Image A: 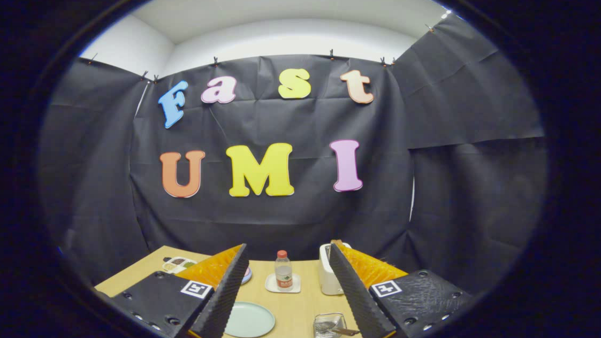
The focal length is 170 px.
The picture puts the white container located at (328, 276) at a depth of 0.43 metres.
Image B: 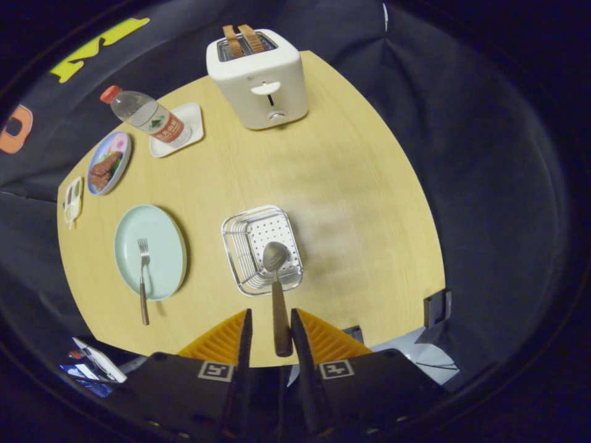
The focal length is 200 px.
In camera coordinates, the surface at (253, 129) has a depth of 0.32 metres.
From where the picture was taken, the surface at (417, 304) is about 0.26 metres away.
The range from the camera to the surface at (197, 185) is 0.32 metres.
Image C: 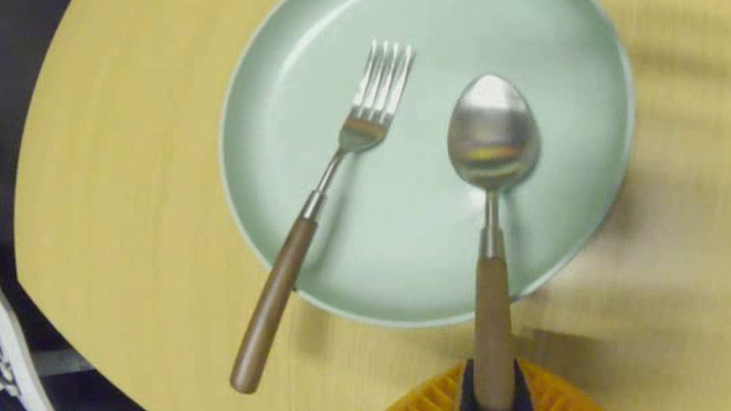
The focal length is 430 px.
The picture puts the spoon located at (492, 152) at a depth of 0.16 metres.
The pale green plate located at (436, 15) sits 0.19 metres from the camera.
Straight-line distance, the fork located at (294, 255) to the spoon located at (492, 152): 0.10 metres.
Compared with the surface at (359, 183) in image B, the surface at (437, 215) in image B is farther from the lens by 0.14 metres.
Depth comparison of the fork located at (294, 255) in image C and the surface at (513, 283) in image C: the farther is the fork located at (294, 255) in image C.
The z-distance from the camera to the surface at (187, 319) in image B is 0.29 metres.
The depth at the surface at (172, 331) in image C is 0.28 metres.
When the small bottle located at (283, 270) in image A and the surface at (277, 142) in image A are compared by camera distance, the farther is the surface at (277, 142) in image A.
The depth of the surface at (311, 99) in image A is 0.87 metres.
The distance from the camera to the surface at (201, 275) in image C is 0.26 metres.
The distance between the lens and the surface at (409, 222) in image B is 0.28 metres.
